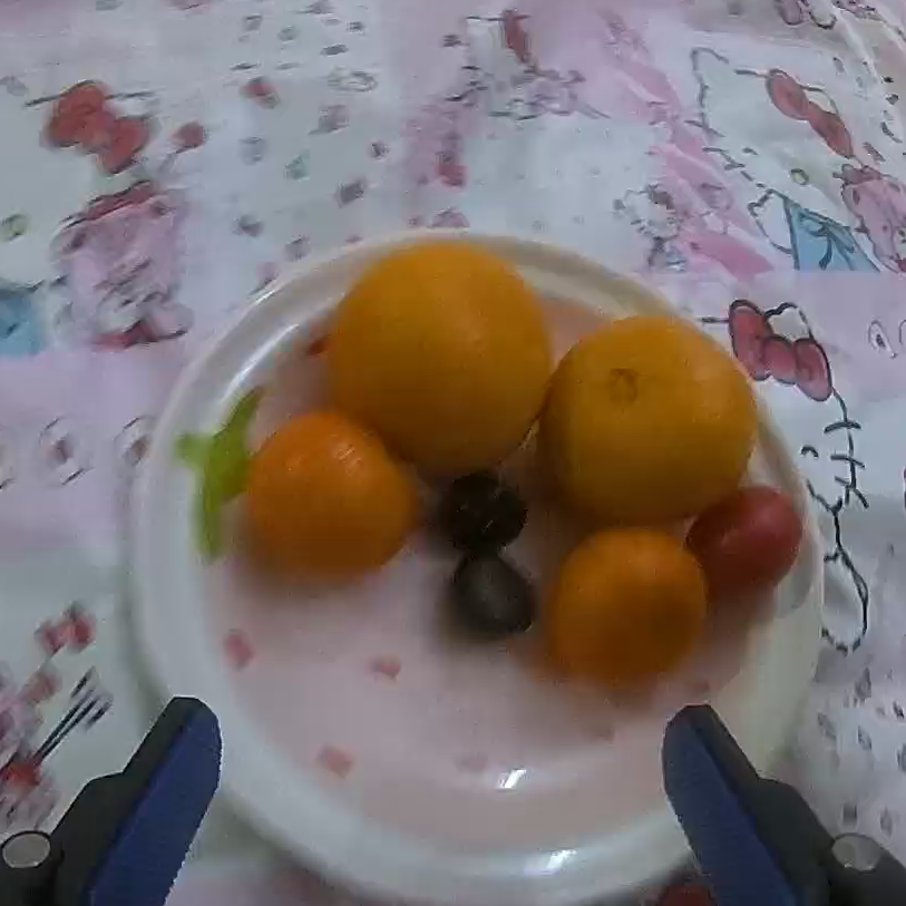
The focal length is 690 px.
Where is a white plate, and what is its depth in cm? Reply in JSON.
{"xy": [431, 769], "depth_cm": 17.8}
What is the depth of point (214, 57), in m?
0.210
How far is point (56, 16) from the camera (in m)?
0.194
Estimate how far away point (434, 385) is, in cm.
16.5
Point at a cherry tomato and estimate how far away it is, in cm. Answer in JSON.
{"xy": [747, 537], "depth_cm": 18.3}
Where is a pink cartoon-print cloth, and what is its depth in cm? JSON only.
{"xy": [35, 90], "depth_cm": 19.1}
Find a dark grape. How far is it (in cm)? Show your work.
Position in the image: (480, 513)
Edges: (451, 483), (509, 542)
Size in the image = √((509 − 451)² + (542 − 483)²) = 83 px
Real size ≈ 2.3 cm
Distance from the camera = focal length × real size ÷ size in the image = 690 × 2.3 ÷ 83 = 19.1 cm
